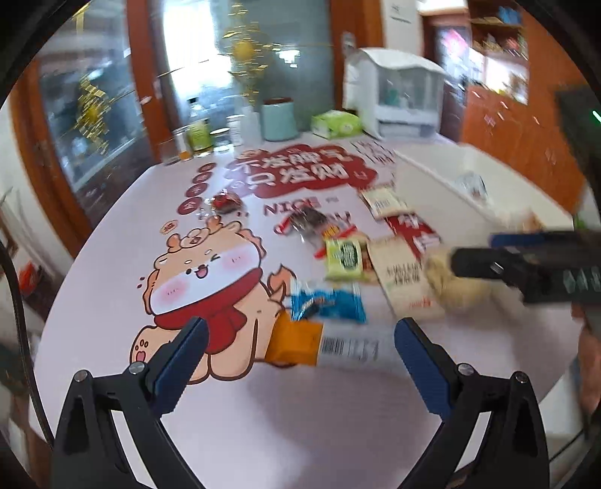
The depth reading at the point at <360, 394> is 16.6 centimetres.
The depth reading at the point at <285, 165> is 50.3 centimetres.
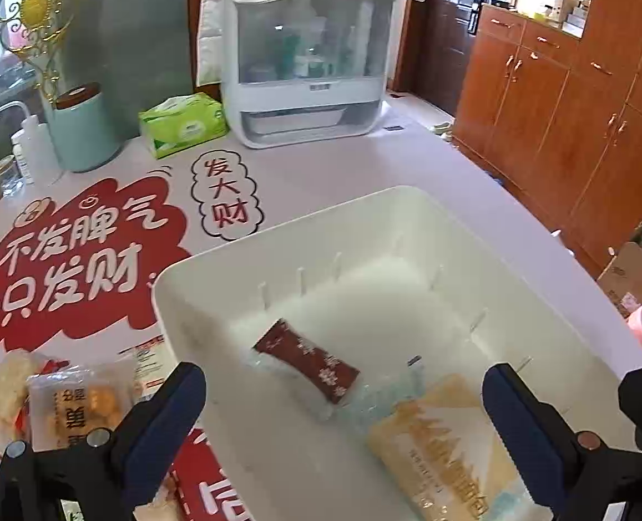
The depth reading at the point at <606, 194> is 119.6 centimetres.
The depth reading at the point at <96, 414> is 18.4 centimetres.
